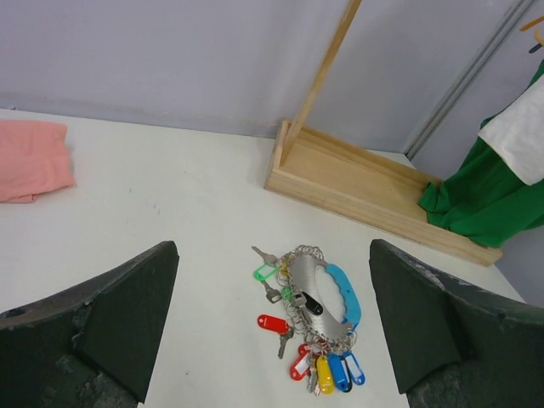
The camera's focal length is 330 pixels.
Q: The spot at (269, 286) is how far from the camera?
A) 13 centimeters
B) 27 centimeters
C) 54 centimeters
A: C) 54 centimeters
Q: Between the spot at (269, 286) and the spot at (95, 364), how far is it?
A) 11 centimeters
B) 23 centimeters
C) 94 centimeters
D) 47 centimeters
A: D) 47 centimeters
Q: In terms of distance to the camera, which is greater: the spot at (445, 353) or the spot at (472, 173)?
A) the spot at (445, 353)
B) the spot at (472, 173)
A: B) the spot at (472, 173)
Q: In this picture, how far from the camera is the spot at (480, 213)?
A) 75 centimeters
B) 38 centimeters
C) 293 centimeters
D) 148 centimeters
A: A) 75 centimeters
Q: Measure the spot at (498, 95) to the spot at (480, 213), straight line.
A) 225 centimeters
B) 64 centimeters
C) 120 centimeters
D) 34 centimeters
A: D) 34 centimeters
